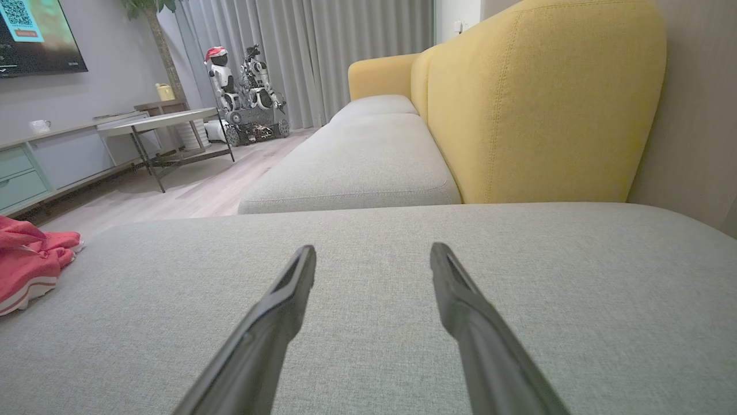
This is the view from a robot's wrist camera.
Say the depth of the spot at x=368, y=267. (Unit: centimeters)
32.1 centimeters.
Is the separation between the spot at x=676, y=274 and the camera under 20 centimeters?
No.
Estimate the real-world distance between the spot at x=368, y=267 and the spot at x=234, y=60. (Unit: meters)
4.164 meters.
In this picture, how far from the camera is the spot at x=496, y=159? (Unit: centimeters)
55.5 centimeters.
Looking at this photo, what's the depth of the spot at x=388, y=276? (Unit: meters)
0.305 meters.
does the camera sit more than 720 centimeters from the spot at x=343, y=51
No.
